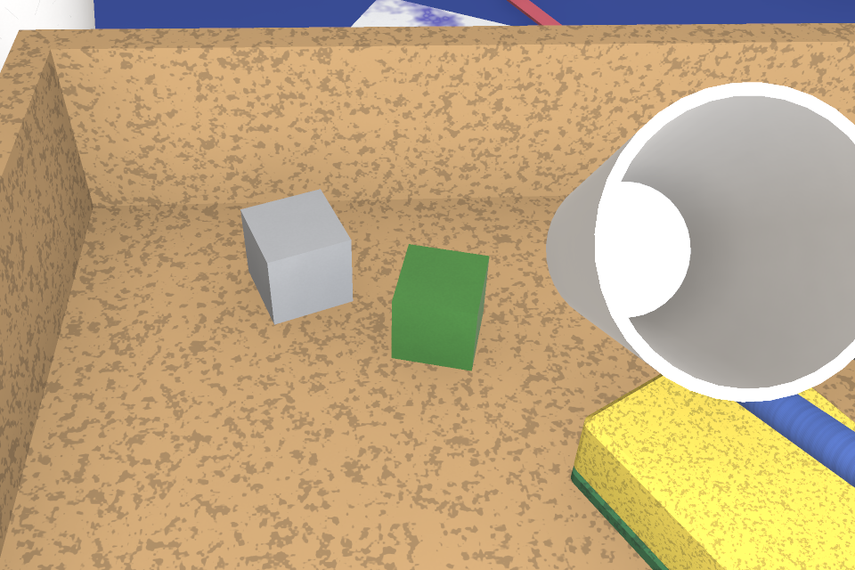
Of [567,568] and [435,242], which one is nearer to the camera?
[567,568]

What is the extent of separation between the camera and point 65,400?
0.32 metres

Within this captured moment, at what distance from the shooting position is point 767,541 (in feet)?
0.83

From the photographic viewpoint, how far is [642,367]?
0.34 meters

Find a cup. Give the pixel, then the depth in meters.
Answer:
[721, 242], 0.294 meters

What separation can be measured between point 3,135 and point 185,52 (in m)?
0.07

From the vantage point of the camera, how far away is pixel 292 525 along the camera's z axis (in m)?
0.29

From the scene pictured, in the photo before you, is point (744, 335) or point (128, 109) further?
point (128, 109)

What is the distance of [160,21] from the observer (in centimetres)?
49.9

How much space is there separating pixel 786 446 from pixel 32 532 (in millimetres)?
222

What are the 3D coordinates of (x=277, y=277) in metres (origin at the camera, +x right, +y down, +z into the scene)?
(-0.052, -0.003, 0.329)

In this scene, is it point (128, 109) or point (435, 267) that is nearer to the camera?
point (435, 267)

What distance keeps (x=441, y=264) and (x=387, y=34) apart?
0.300 feet

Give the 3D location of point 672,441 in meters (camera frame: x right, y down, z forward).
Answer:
(0.071, 0.045, 0.274)

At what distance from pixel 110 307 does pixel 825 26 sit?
0.29 m

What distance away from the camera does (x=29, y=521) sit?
0.930ft

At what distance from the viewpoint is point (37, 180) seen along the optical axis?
1.044ft

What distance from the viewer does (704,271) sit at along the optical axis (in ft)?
1.00
